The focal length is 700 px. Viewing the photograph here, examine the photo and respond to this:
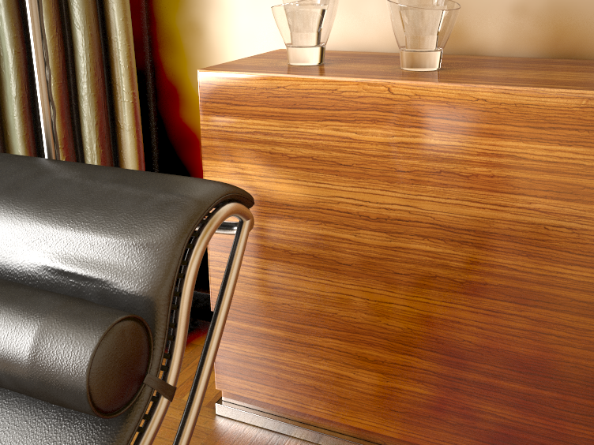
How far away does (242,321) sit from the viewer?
5.56 ft

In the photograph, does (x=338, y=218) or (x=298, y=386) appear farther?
(x=298, y=386)

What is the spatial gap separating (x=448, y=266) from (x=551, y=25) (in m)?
0.64

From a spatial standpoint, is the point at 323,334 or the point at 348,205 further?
the point at 323,334

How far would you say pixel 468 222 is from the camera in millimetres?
1370

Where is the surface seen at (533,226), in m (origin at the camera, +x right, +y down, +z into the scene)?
(0.45, 0.01, 1.32)

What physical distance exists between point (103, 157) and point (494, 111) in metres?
1.09

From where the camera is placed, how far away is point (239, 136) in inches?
60.1

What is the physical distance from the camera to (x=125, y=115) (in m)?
1.89

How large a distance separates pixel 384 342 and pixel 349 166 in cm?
40

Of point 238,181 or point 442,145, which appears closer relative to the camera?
point 442,145

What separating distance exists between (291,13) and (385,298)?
646 millimetres

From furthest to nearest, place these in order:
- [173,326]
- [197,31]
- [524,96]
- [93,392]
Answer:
1. [197,31]
2. [524,96]
3. [173,326]
4. [93,392]

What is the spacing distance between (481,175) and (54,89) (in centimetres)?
112

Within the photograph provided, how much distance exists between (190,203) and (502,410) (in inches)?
33.6

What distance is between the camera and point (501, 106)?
4.16 ft

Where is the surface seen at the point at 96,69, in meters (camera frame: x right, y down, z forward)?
(-0.53, -0.40, 1.82)

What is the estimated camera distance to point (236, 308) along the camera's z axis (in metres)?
1.69

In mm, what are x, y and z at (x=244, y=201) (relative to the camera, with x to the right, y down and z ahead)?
(-84, -34, 1118)

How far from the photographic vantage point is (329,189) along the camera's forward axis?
1.48 meters

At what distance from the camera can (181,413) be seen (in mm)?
1853

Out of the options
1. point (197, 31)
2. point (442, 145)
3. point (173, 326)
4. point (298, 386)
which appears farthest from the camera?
point (197, 31)

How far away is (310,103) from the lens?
1428 mm
